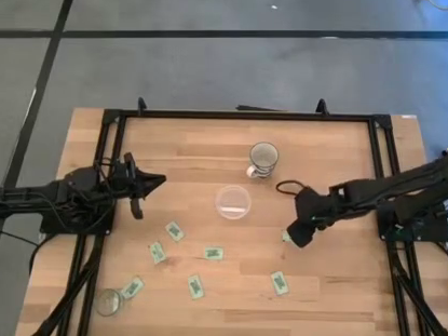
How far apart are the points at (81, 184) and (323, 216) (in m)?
0.56
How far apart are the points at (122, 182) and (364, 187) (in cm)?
56.5
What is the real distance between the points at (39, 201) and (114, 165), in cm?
22.4
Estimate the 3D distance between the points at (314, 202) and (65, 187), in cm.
60.8
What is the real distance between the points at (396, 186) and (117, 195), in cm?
65.8
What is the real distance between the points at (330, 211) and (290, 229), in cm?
12.4
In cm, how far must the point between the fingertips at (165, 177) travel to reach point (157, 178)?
2.4
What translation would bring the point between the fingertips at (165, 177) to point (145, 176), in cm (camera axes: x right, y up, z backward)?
-5.0, 0.3, 1.7
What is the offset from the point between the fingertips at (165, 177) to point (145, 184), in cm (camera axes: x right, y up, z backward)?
-4.6, -1.6, 3.1
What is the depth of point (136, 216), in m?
0.85
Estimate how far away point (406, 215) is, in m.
0.89
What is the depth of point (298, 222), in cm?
88.5
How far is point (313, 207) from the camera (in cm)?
77.6
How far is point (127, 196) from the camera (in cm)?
88.5
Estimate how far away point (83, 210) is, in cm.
91.0
